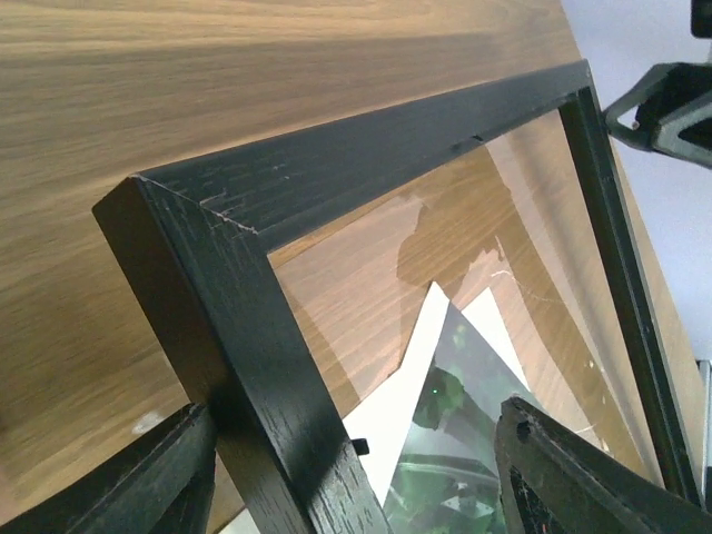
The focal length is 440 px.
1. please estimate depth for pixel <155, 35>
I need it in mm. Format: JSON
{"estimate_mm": 150}
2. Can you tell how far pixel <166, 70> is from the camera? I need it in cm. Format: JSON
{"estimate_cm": 15.0}
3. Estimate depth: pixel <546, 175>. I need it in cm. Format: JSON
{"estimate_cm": 37.8}
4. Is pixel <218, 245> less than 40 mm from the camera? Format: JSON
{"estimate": false}
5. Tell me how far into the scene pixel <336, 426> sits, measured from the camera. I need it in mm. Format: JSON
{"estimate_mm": 99}
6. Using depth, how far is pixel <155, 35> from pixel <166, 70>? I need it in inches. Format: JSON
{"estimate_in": 0.5}
